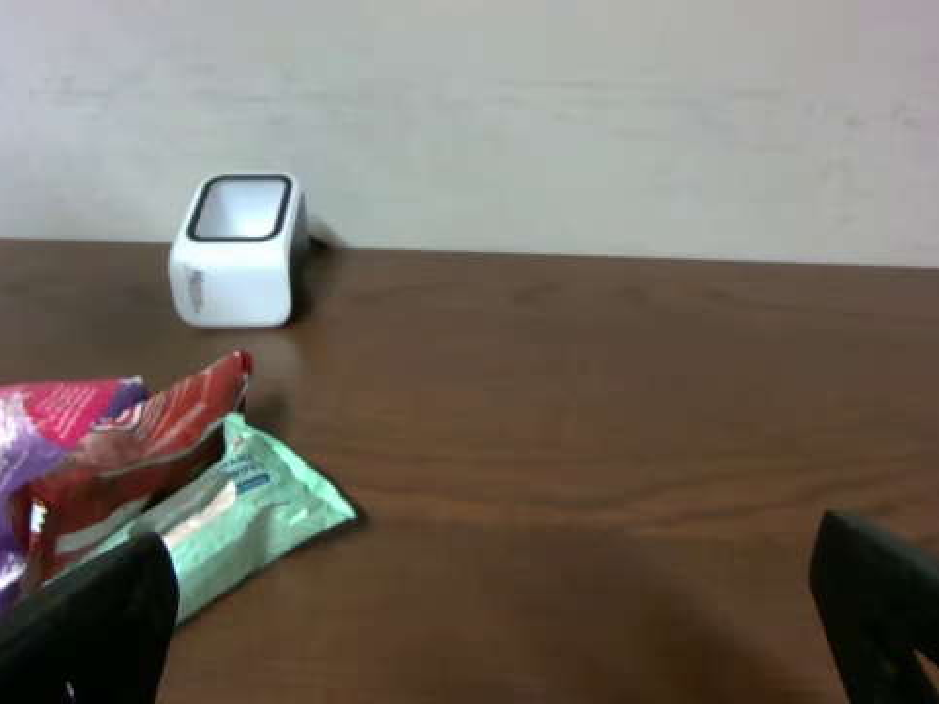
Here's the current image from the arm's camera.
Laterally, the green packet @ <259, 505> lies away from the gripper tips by 9.6 cm to the left.
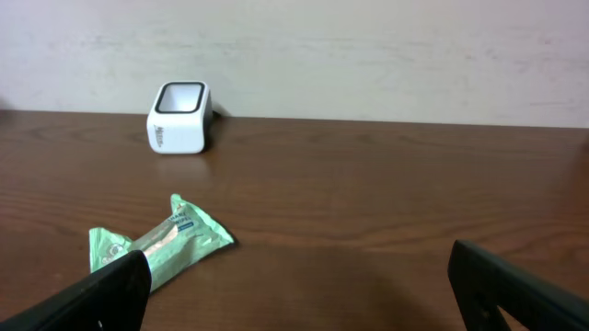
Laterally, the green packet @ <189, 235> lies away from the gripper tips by 9.6 cm to the left.
